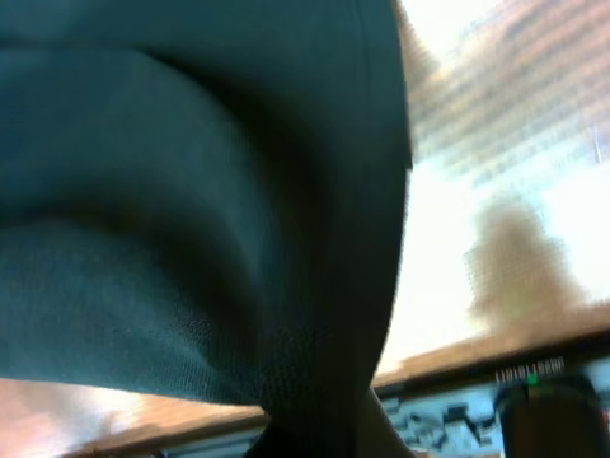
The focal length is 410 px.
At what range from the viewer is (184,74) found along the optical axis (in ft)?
0.833

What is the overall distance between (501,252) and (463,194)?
0.048 m

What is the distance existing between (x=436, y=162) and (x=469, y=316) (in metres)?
0.118

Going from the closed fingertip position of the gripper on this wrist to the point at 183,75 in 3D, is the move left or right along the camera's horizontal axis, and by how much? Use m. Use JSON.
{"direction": "left", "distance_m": 0.079}

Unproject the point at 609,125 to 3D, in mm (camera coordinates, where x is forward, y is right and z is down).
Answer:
(200, 156, -53)

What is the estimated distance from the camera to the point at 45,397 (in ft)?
1.712

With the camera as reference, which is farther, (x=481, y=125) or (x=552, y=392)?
(x=552, y=392)

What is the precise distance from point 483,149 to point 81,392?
0.504 m

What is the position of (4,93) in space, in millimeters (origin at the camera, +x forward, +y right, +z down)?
(304, -214, -97)

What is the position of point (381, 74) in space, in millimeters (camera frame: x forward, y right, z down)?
(222, 42, -84)

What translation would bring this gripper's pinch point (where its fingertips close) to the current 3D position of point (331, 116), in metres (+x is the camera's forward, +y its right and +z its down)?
(0.146, 0.010, -0.100)

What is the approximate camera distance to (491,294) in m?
0.270

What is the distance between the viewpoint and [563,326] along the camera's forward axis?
0.832 ft

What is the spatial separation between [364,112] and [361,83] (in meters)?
0.016

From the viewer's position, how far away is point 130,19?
0.249m

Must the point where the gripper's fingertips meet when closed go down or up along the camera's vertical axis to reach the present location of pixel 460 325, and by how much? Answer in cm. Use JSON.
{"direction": "down", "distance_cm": 3.5}

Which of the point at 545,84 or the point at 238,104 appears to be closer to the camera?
the point at 545,84

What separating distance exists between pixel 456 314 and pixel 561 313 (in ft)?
0.218

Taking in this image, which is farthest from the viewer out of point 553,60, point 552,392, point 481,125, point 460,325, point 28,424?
point 28,424

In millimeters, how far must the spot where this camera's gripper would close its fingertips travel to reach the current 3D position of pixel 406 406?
262

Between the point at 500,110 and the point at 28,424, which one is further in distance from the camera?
the point at 28,424

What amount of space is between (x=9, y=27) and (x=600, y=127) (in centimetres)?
35.7

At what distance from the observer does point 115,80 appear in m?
0.273

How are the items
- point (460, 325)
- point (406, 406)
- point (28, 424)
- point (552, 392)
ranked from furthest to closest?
point (28, 424), point (406, 406), point (460, 325), point (552, 392)

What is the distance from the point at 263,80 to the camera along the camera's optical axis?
0.796 feet

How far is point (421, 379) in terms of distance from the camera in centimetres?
30.5

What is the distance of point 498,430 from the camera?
0.228 m
